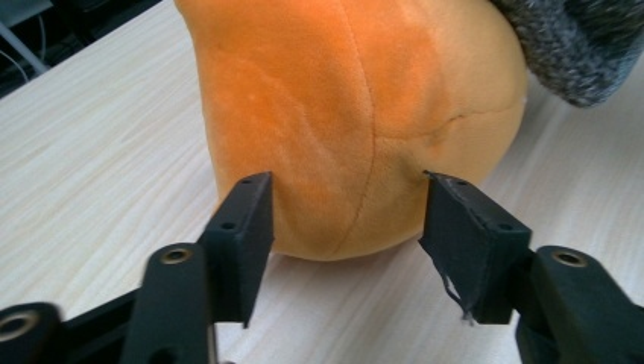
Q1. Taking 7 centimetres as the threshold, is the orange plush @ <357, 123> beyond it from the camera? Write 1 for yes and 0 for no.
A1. 1

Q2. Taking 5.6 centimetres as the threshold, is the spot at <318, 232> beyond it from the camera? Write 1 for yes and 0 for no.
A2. 1

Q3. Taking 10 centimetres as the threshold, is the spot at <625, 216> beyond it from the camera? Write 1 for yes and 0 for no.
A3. 1

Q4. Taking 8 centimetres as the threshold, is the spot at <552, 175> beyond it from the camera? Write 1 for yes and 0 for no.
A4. 1

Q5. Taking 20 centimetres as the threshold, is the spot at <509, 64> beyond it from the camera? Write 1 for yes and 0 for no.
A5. 0

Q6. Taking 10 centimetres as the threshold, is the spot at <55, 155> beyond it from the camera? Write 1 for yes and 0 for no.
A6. 1

